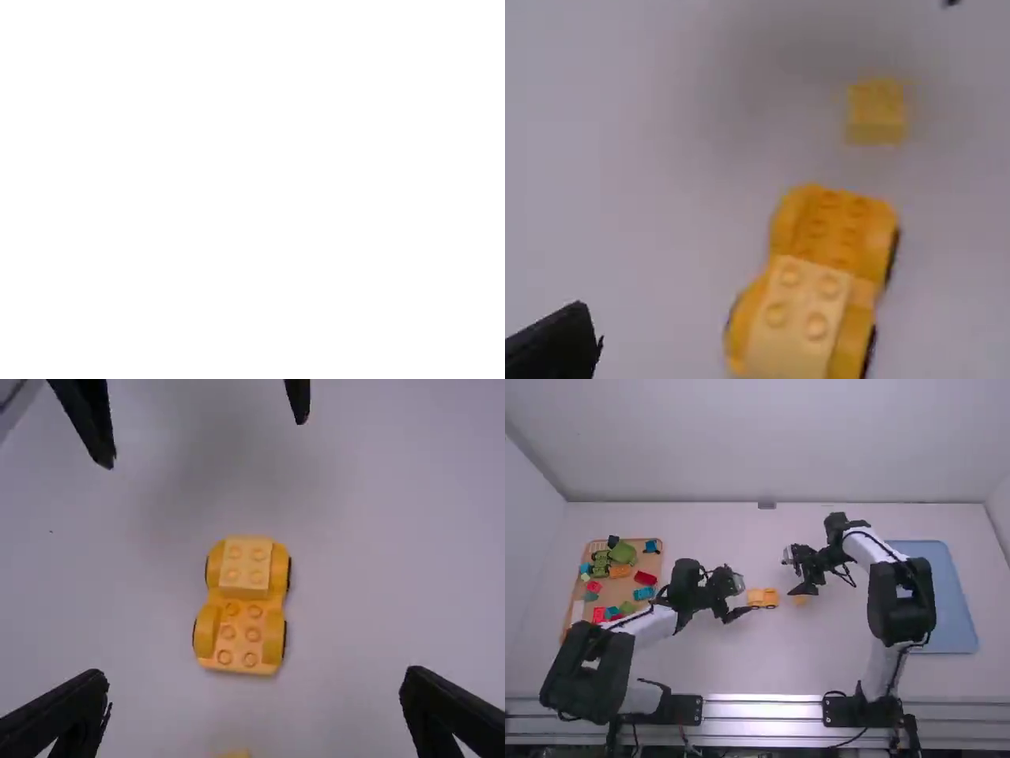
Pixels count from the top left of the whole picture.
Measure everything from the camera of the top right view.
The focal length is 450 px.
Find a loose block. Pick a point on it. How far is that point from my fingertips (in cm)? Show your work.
Where the fingertips would meet: pixel (814, 325), depth ≈ 9.5 cm
Loose block: pixel (877, 110), depth ≈ 25.8 cm
Forward = object depth − fingertip depth = 25.8 − 9.5 = 16.3 cm
Right of the fingertips ≈ 3.7 cm
Down from the fingertips ≈ -6.4 cm
Total distance = √(forward² + right² + down²) = √(16.3² + 3.7² + (-6.4)²) = 17.9 cm
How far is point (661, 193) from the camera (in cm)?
25.8
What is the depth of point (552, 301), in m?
0.22
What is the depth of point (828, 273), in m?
0.18
